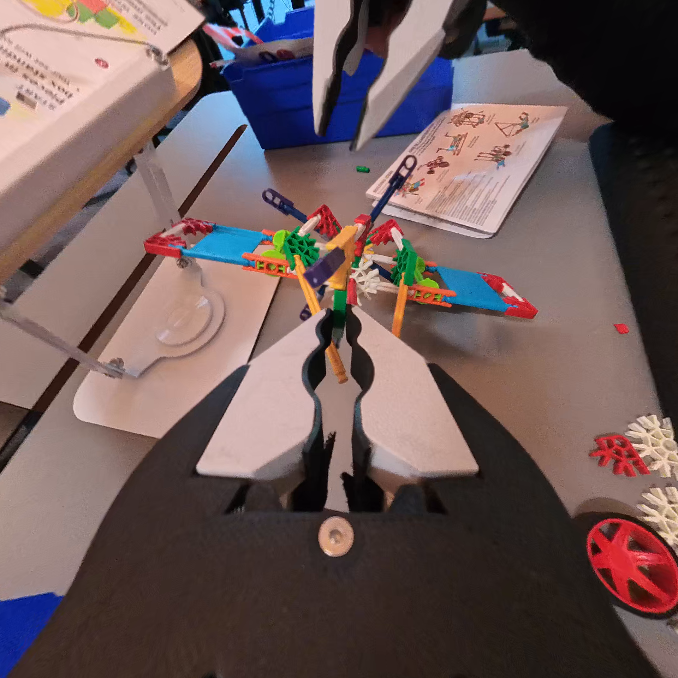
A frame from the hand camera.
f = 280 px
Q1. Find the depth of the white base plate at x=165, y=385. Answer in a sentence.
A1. The estimated depth of the white base plate at x=165, y=385 from the camera is 265 millimeters.

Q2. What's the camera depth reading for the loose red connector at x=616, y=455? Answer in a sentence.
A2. From the lens, the loose red connector at x=616, y=455 is about 180 millimeters away.

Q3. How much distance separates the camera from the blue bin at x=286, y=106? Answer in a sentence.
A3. The distance from the camera to the blue bin at x=286, y=106 is 391 millimeters.

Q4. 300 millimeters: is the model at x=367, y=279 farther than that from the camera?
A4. no

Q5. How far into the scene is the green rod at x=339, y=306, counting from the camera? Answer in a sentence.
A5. The green rod at x=339, y=306 appears at a camera distance of 137 millimeters.

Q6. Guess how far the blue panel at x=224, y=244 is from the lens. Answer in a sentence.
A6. The blue panel at x=224, y=244 appears at a camera distance of 203 millimeters.

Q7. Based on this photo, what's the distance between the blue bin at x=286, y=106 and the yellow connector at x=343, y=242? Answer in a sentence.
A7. The direct distance between the blue bin at x=286, y=106 and the yellow connector at x=343, y=242 works out to 388 millimeters.

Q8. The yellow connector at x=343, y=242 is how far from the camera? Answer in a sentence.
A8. Looking through the camera, the yellow connector at x=343, y=242 is about 129 millimeters away.

